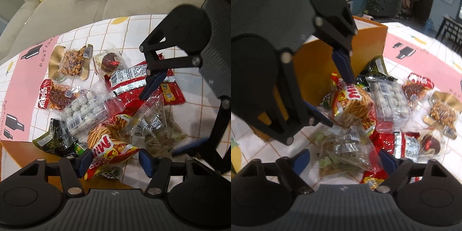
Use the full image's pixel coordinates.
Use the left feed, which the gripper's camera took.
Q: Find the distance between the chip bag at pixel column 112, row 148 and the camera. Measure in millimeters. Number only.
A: 147
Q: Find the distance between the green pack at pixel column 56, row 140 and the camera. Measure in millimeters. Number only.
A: 223
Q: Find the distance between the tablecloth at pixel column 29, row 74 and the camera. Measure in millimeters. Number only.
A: 353
